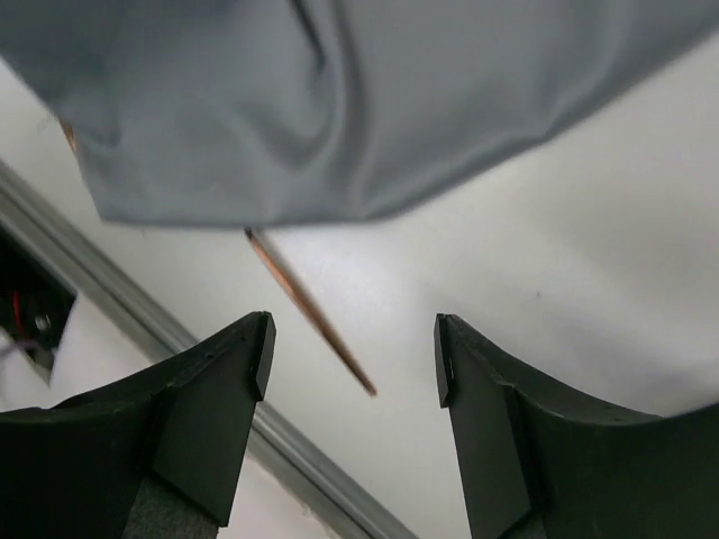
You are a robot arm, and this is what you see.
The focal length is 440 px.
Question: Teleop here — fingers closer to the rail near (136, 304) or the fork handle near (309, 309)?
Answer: fork handle

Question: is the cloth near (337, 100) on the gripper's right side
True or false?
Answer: false

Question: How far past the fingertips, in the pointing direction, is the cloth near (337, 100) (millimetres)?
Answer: 173

